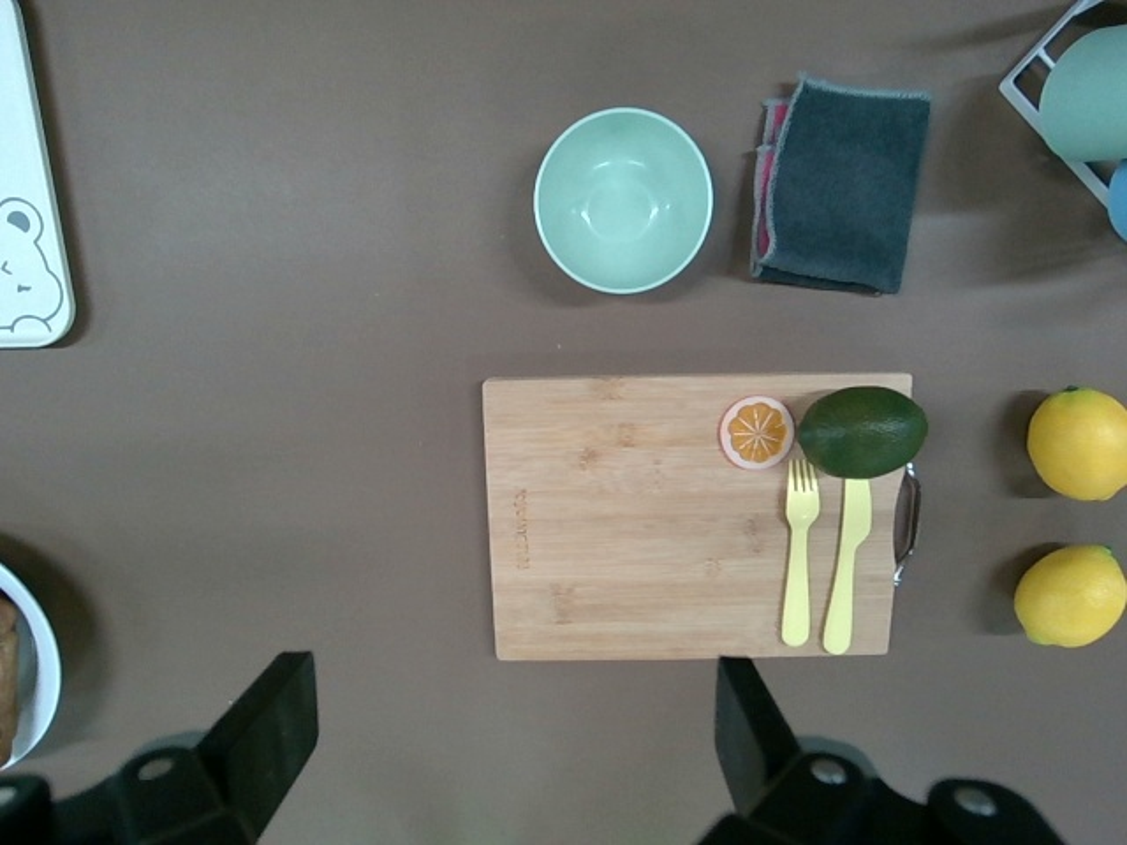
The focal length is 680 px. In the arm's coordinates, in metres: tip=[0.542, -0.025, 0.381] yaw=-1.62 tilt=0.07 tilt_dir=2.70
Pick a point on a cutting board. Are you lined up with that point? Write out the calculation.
Cutting board: at (670, 511)
Going straight down, the gripper lands at: (562, 415)
Error right in the image ≈ 0.084 m
Error up in the image ≈ -0.079 m
Image right, in the arm's axes = (cos(yaw), sin(yaw)) = (cos(-1.62), sin(-1.62)) = (-0.049, -0.999)
Image up, in the arm's axes = (-sin(yaw), cos(yaw)) = (0.999, -0.049)
Move = error right × image right + error up × image up = 0.084 × (-0.049, -0.999) + (-0.079) × (0.999, -0.049) = (-0.083, -0.080) m
Goal = tip + move = (0.542, -0.025) + (-0.083, -0.080) = (0.459, -0.105) m
Length of the move = √((-0.083)² + (-0.080)²) = 0.115 m
Lined up (within 0.02 m)? 0.115 ≥ 0.02, so no
